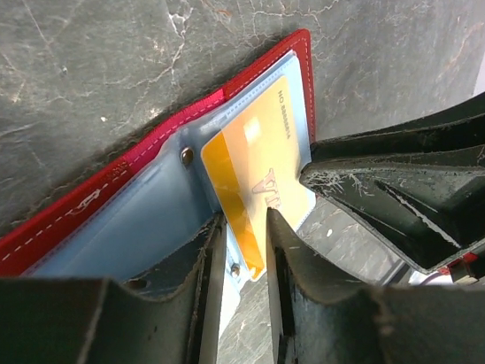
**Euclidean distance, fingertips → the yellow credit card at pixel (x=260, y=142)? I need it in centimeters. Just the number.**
3

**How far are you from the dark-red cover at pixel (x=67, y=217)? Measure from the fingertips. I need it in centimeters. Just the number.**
7

